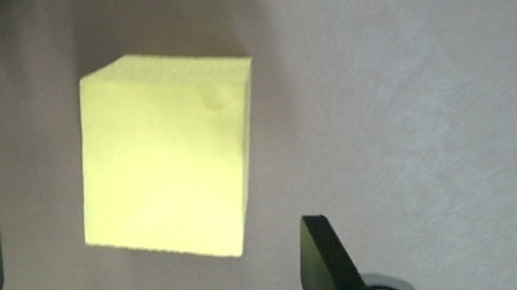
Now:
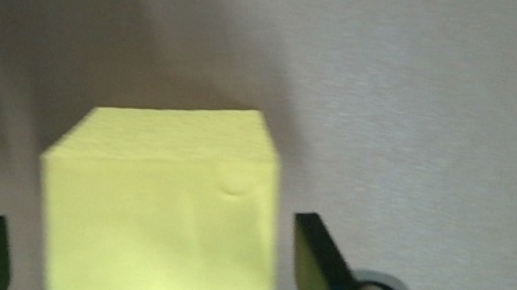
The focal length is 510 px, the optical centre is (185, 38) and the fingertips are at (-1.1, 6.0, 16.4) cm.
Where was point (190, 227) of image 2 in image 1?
[183, 132]
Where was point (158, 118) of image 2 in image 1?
[167, 60]
